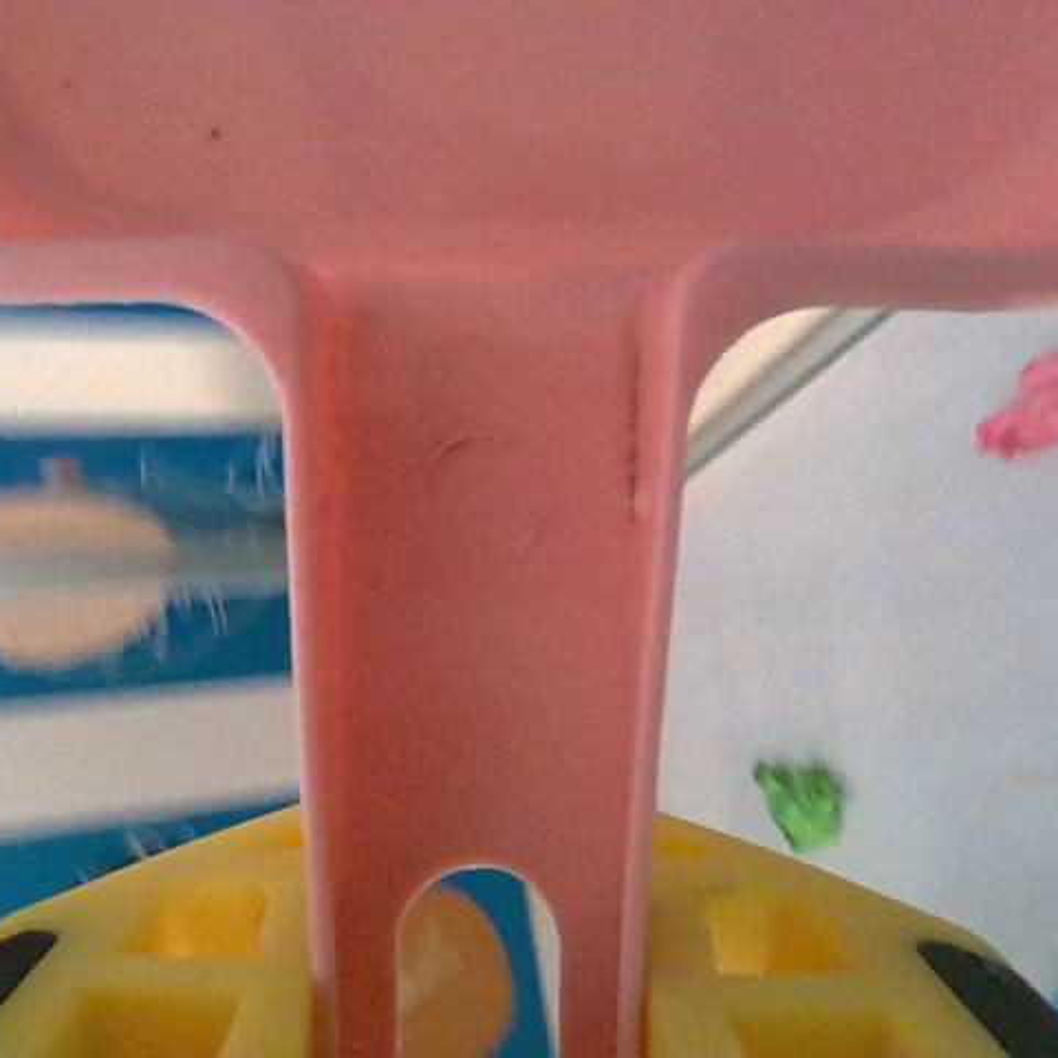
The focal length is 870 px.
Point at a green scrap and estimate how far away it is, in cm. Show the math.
Pixel: (799, 801)
Endpoints: (790, 762), (828, 846)
Apparent size = √((828 − 790)² + (846 − 762)²) = 92 px
Actual size ≈ 6.5 cm
Distance = focal length × actual size ÷ apparent size = 870 × 6.5 ÷ 92 = 61.5 cm
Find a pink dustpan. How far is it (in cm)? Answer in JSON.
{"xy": [477, 552], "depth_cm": 6.2}
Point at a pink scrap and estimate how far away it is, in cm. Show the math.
Pixel: (1039, 408)
Endpoints: (1023, 368), (1043, 449)
Apparent size = √((1043 − 1023)² + (449 − 368)²) = 83 px
Actual size ≈ 4.4 cm
Distance = focal length × actual size ÷ apparent size = 870 × 4.4 ÷ 83 = 46.1 cm
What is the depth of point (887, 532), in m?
0.567
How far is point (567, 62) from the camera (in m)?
0.093
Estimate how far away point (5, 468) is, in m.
0.656
